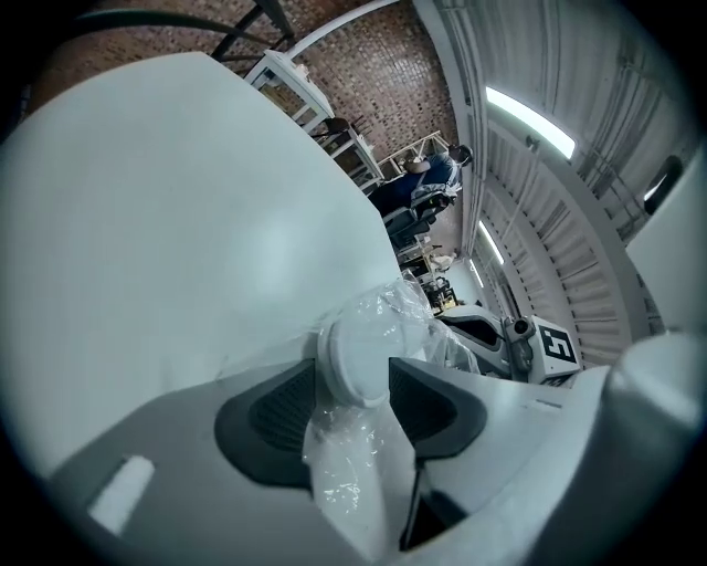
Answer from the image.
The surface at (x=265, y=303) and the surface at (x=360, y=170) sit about 3200 millimeters from each other.
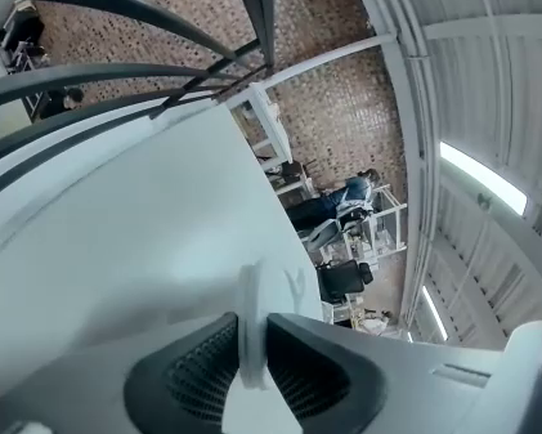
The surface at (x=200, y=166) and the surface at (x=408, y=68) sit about 3264 millimeters from each other.
